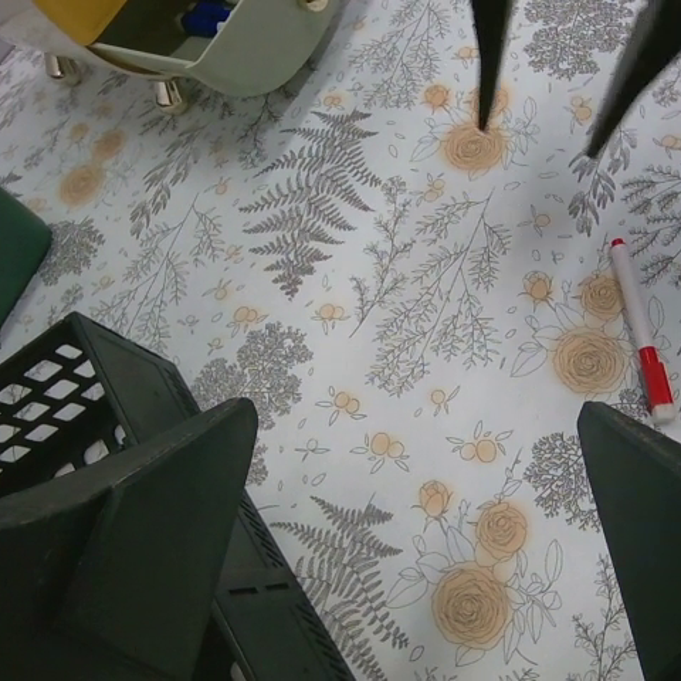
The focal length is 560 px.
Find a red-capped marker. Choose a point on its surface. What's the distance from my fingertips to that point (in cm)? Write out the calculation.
Where the fingertips would meet: at (416, 413), depth ≈ 14.9 cm
Red-capped marker: at (661, 403), depth ≈ 29.0 cm
Forward = object depth − fingertip depth = 29.0 − 14.9 = 14.1 cm
Right of the fingertips ≈ 12.7 cm
Down from the fingertips ≈ 1.2 cm
Distance = √(forward² + right² + down²) = √(14.1² + 12.7² + 1.2²) = 19.0 cm
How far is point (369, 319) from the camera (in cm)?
35.2
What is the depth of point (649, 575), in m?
0.106
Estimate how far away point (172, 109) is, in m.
0.443
